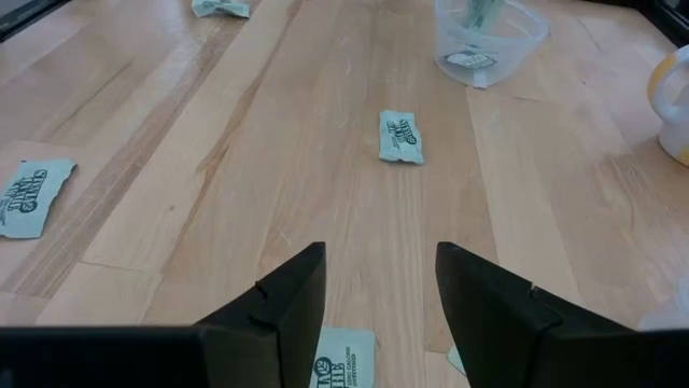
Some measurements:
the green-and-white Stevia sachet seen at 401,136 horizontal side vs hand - Right.
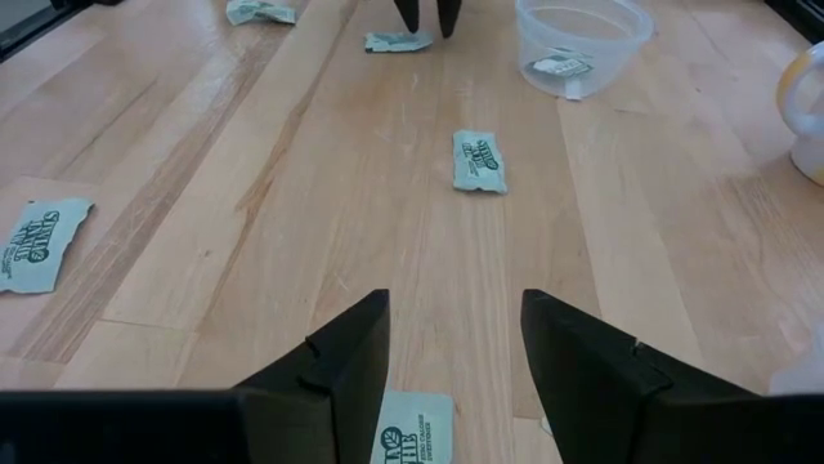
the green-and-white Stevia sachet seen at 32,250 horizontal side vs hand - Left.
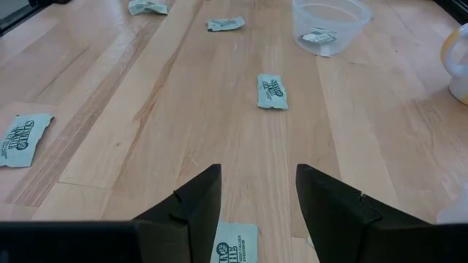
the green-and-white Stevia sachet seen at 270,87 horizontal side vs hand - Right.
